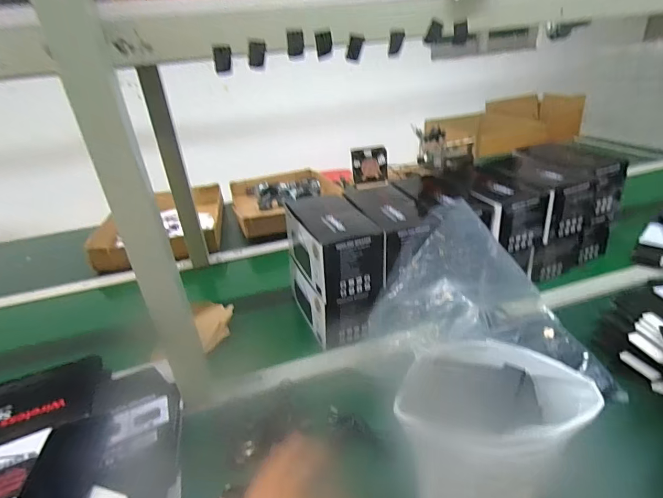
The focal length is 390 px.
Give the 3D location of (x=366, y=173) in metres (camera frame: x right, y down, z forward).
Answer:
(0.126, -0.272, 1.401)

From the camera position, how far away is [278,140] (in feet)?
5.938

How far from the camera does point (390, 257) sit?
0.609 meters

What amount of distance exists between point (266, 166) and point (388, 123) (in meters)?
0.687

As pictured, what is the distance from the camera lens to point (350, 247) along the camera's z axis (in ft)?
1.885

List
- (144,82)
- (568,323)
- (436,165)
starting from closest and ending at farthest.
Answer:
(568,323) < (144,82) < (436,165)

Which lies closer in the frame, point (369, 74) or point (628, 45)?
point (628, 45)

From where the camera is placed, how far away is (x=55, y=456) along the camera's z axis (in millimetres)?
448

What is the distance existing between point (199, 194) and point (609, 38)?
1705 mm

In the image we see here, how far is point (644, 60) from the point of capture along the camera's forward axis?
1.500 m

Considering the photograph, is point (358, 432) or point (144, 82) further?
point (144, 82)

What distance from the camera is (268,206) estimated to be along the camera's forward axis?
4.182ft

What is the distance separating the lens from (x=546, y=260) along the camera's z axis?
30.10 inches

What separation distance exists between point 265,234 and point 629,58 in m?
1.609

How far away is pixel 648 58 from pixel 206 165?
1.749 metres

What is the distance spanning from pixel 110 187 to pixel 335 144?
167.8 cm

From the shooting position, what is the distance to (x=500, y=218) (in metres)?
0.661

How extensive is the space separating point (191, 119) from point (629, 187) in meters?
1.666

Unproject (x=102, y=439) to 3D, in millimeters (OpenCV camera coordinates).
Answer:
(-281, 233, 476)

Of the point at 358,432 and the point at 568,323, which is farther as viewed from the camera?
the point at 568,323

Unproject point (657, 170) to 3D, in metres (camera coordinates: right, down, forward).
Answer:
(1.191, -0.288, 1.419)

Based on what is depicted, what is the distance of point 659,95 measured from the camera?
149.1cm

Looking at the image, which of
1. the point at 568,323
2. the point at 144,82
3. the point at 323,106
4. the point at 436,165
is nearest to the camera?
the point at 568,323
